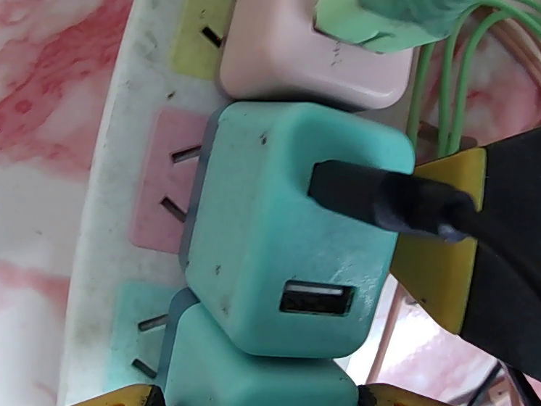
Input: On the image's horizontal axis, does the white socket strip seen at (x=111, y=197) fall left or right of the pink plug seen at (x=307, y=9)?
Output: Left
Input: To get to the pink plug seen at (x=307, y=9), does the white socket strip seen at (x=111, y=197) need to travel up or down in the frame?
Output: Up
